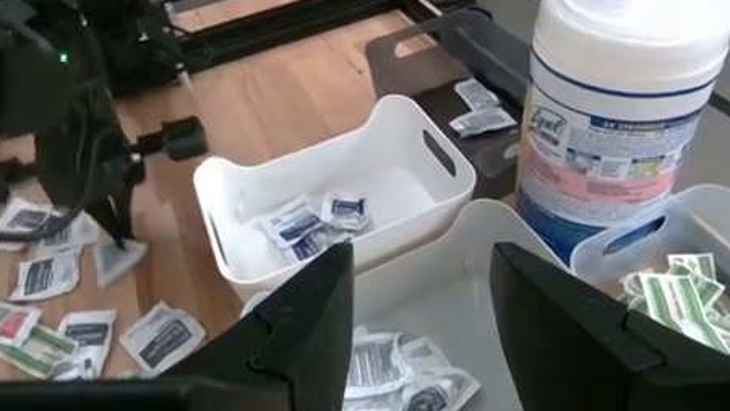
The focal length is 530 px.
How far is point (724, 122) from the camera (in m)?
1.759
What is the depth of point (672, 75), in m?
0.274
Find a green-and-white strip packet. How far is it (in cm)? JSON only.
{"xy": [47, 348], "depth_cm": 40.0}
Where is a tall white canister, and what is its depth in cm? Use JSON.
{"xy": [638, 15], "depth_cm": 28.0}
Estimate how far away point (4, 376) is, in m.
0.386
